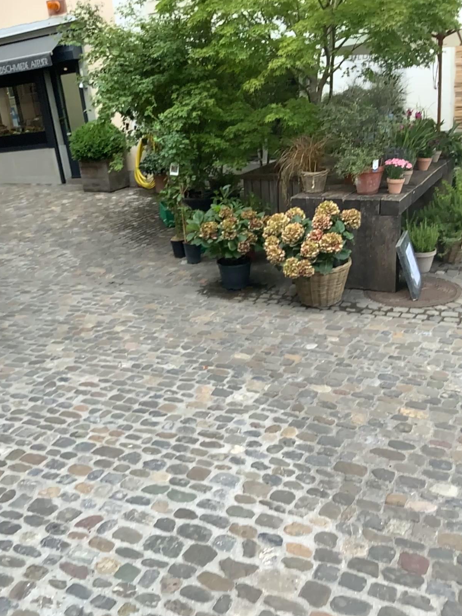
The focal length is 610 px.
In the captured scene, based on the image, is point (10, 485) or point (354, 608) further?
point (10, 485)

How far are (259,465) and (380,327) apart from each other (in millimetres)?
1875

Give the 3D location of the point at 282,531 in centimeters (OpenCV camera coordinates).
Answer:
(19, 84, 228)

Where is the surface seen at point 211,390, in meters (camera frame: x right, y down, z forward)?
(-0.11, 0.47, 3.44)

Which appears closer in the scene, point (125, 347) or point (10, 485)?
point (10, 485)

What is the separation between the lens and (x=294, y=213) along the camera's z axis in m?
4.75

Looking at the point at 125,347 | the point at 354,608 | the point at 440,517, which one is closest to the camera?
the point at 354,608

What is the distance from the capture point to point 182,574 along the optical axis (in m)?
2.10

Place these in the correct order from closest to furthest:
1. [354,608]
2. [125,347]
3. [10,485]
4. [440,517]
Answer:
[354,608], [440,517], [10,485], [125,347]

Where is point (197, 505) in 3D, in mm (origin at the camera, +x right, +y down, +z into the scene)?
(-137, 798, 2455)

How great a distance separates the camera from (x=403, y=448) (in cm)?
276

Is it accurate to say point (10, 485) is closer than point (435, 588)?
No

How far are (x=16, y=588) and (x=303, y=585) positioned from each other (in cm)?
99

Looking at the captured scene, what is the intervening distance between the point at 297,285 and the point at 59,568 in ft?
10.1

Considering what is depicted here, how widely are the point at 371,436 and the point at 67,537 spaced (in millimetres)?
1425

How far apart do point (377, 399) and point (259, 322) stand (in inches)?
57.9

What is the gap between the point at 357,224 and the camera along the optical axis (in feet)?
16.0

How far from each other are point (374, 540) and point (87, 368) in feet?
7.37

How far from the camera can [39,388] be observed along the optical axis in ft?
11.9

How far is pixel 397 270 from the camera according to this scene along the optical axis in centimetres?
491

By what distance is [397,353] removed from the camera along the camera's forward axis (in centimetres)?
378

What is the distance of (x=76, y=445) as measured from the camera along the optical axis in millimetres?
2960

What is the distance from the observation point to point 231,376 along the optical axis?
11.8 ft
